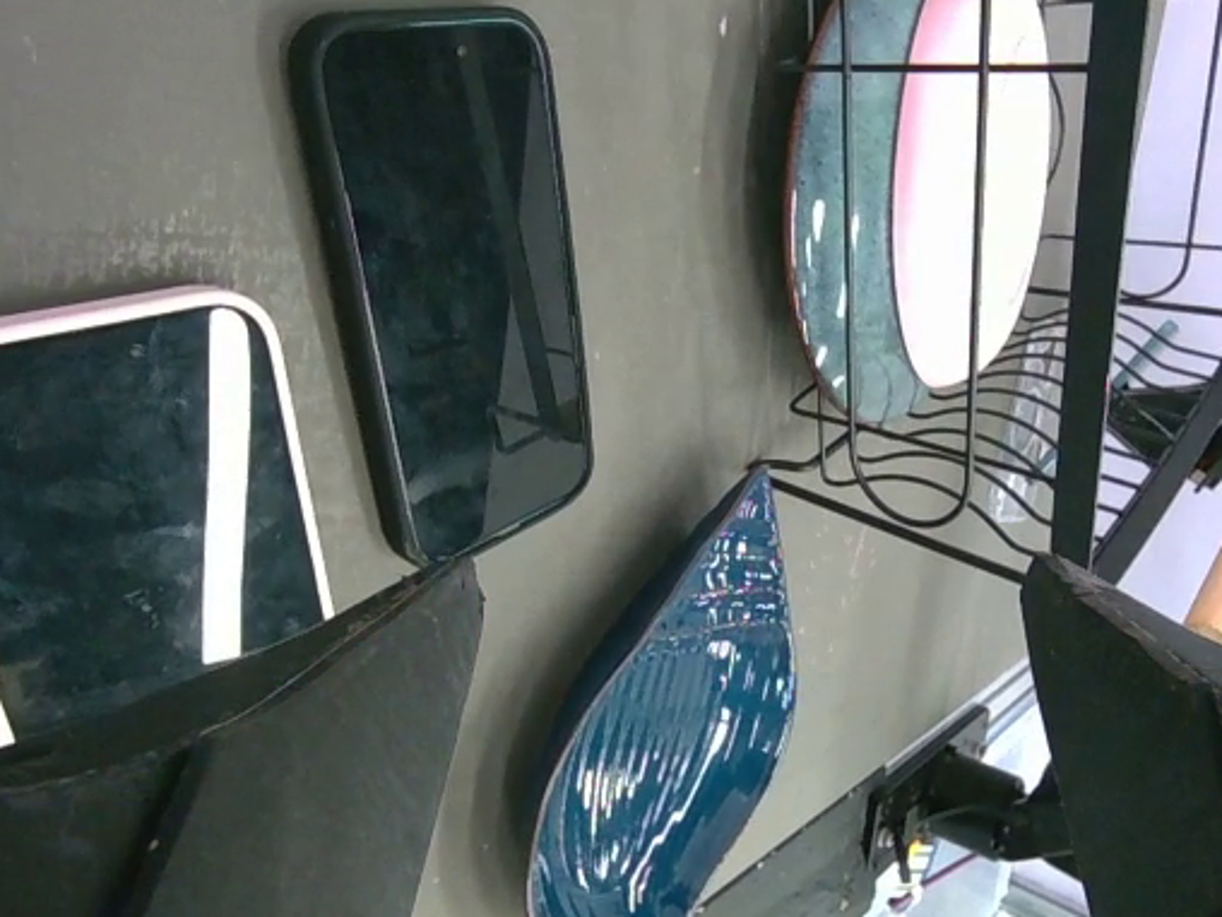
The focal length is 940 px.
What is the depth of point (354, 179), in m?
0.227
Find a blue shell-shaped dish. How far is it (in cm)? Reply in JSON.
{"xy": [677, 713], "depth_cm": 37.7}
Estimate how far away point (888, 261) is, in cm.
37.5
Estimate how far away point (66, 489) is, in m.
0.192
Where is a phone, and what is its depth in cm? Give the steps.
Position in the image: (426, 121)
Edge pixels: (412, 12), (479, 549)
Size in pixels = √((479 - 412)² + (549 - 12)²) = 541 px
True size ≈ 14.8 cm
Distance = focal length × true size / size in pixels = 940 × 14.8 / 541 = 25.7 cm
